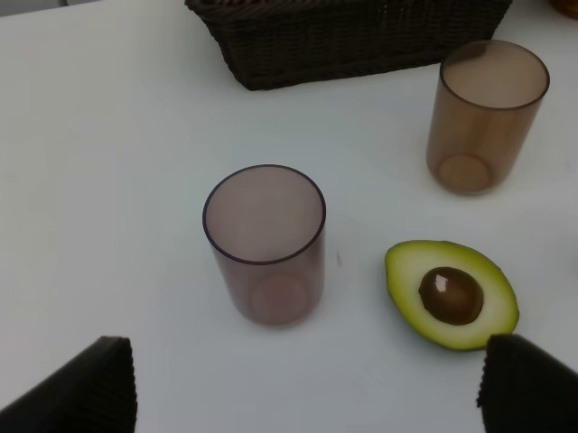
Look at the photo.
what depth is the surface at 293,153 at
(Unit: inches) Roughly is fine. It's 19 inches away.
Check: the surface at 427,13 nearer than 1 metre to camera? Yep
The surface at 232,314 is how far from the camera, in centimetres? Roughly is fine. Depth: 39 centimetres.
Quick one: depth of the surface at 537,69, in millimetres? It's 371 millimetres away.
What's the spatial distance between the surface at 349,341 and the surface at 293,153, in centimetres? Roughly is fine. Close to 18 centimetres.
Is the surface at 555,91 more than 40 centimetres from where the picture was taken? Yep
